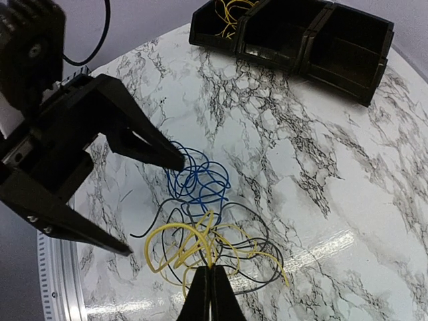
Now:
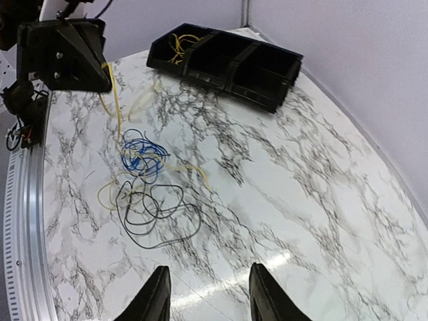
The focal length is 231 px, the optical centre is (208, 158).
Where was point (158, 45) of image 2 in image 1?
[202, 16]
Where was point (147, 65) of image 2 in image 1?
[190, 42]
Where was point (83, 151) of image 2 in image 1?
[117, 163]
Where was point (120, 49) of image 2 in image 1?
[156, 26]
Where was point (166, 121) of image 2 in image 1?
[221, 118]
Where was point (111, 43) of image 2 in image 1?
[144, 20]
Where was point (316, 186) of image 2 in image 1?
[419, 215]
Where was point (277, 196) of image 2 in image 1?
[371, 231]
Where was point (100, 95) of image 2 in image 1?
[136, 85]
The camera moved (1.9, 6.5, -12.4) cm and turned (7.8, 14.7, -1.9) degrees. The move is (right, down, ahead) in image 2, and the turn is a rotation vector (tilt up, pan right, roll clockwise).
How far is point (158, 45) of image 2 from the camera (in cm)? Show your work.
In image 1: (202, 16)
Lens distortion: too large to triangulate
Depth by eye ≈ 56.1 cm
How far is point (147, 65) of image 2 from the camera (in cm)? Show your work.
In image 1: (190, 42)
Lens distortion: too large to triangulate
Depth by eye ≈ 57.0 cm
